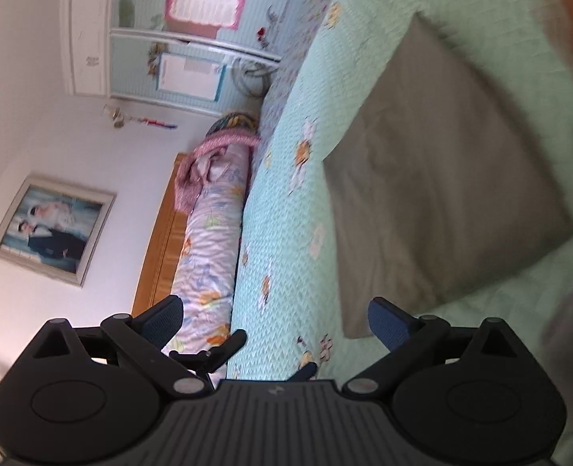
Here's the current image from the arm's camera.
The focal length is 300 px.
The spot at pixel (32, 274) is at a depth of 1.40m.
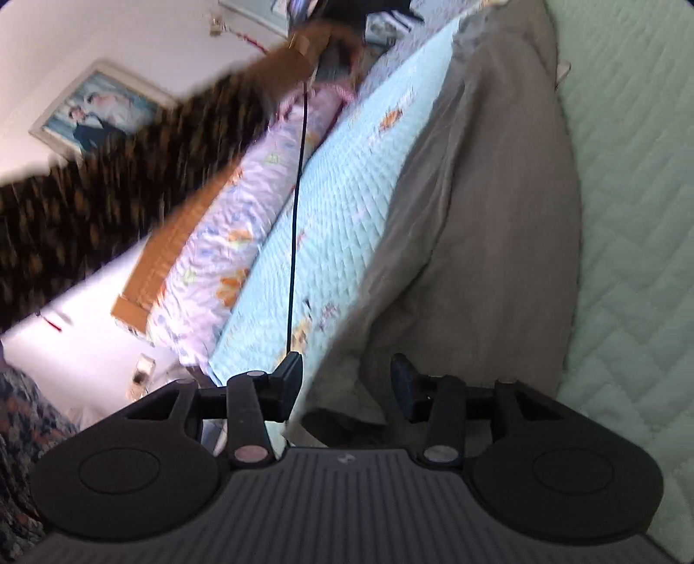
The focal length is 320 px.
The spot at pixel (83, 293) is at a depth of 1.42m.
